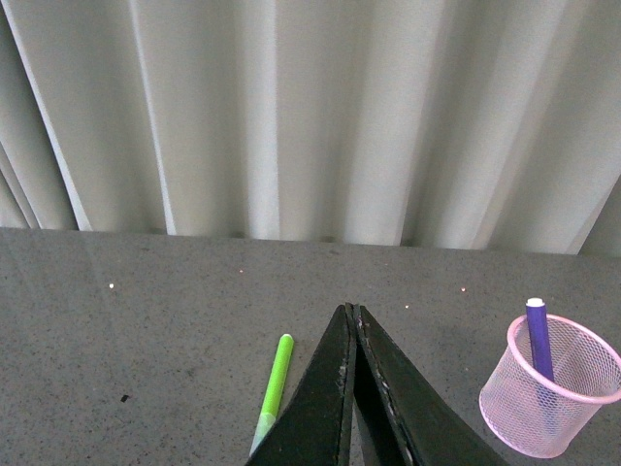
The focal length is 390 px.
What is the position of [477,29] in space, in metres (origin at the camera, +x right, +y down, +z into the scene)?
(0.203, -0.255, 0.467)

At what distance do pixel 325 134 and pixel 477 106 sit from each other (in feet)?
0.670

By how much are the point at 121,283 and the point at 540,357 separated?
48.2cm

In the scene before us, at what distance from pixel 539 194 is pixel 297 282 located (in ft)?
1.323

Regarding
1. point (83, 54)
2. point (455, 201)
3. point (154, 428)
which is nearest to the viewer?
point (154, 428)

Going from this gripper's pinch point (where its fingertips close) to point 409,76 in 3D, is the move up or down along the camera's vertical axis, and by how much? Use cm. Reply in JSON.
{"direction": "up", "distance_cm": 21.5}

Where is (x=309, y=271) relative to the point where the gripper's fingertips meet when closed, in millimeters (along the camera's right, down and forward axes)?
(-12, 25, 449)

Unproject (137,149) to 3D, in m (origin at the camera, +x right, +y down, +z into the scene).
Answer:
(-0.254, -0.132, 0.565)

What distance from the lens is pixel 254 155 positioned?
540 millimetres

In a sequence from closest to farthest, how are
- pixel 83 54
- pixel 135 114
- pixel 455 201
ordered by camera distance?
1. pixel 83 54
2. pixel 135 114
3. pixel 455 201

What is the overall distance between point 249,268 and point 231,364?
0.168 m

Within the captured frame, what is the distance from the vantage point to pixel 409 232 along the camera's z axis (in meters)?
0.646

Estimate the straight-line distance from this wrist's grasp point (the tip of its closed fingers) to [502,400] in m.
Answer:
0.312

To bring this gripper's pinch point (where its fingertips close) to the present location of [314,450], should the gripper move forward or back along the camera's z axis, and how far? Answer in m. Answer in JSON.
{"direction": "back", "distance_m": 0.045}

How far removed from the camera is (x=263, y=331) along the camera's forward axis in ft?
1.470

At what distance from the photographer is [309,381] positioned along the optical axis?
7.0 centimetres

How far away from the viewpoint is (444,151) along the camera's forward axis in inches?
22.70

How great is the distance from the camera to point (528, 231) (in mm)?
635

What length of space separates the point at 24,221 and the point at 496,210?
73.0 centimetres

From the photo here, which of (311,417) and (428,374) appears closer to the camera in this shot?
(311,417)

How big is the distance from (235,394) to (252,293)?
15.1 centimetres

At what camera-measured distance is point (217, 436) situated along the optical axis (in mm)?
340

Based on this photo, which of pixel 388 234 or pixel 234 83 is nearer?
pixel 234 83

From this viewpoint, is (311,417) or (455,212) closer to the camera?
(311,417)

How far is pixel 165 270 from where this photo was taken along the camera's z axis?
53.3 cm

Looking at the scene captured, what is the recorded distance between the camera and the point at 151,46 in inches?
17.23

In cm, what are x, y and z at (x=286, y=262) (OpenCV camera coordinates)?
(-3.5, 3.4, 56.4)
